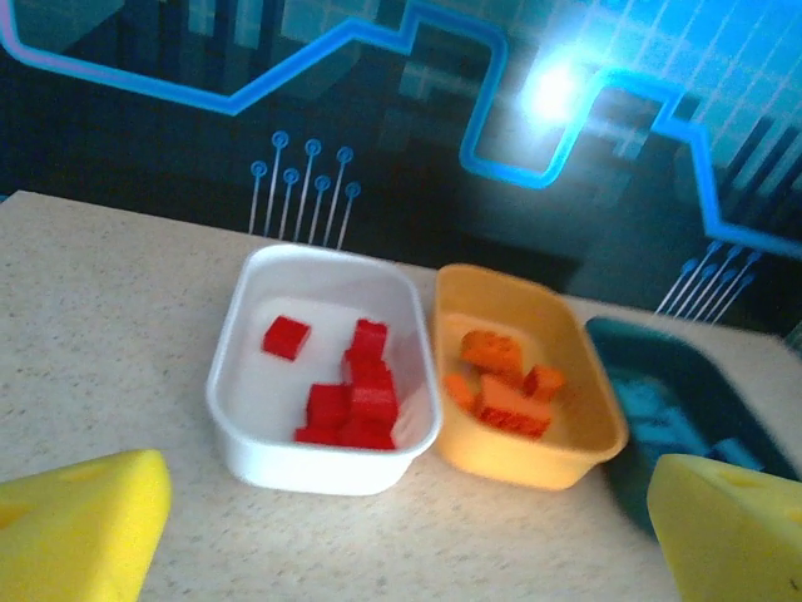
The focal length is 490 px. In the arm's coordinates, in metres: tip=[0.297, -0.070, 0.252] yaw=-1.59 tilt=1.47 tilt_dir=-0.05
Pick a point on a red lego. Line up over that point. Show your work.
Red lego: pixel (285, 337)
Spot straight below the gripper: below the image
Offset right in the image ≈ -0.049 m
Offset up in the image ≈ 0.289 m
Image right, in the arm's axes = (cos(yaw), sin(yaw)) = (cos(-1.59), sin(-1.59)) = (-0.019, -1.000)
Image up, in the arm's axes = (-sin(yaw), cos(yaw)) = (1.000, -0.019)
Move = offset right · image right + offset up · image up = -0.049 · (-0.019, -1.000) + 0.289 · (1.000, -0.019) = (0.290, 0.044) m
New position = tip + move = (0.297, -0.070) + (0.290, 0.044) = (0.587, -0.026) m
Length of the move = √(0.290² + 0.044²) = 0.293 m
Lined up already (within 0.02 m)? 0.293 ≥ 0.02, so no
